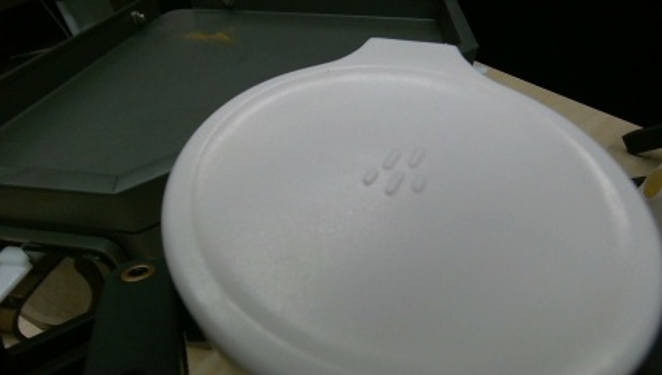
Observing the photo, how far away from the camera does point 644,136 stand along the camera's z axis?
30.2 cm

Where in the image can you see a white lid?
(414, 227)
